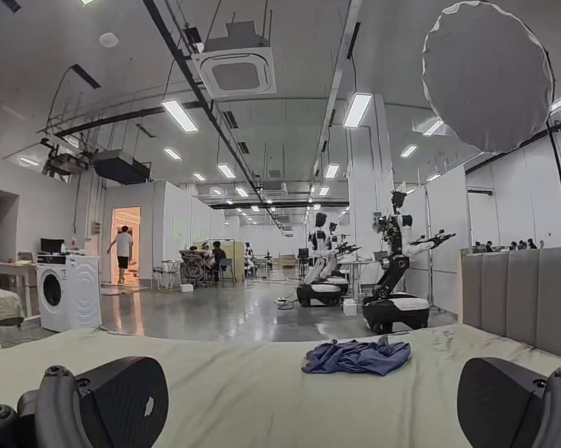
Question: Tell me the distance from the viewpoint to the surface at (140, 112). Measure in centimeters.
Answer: ~469.3 centimeters

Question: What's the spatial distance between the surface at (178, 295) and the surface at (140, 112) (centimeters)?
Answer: ~410.7 centimeters

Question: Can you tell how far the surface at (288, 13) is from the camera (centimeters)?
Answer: ~405.7 centimeters

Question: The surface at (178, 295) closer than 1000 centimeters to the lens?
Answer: yes

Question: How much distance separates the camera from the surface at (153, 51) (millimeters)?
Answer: ~4707 millimeters

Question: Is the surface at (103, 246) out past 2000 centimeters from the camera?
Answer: no

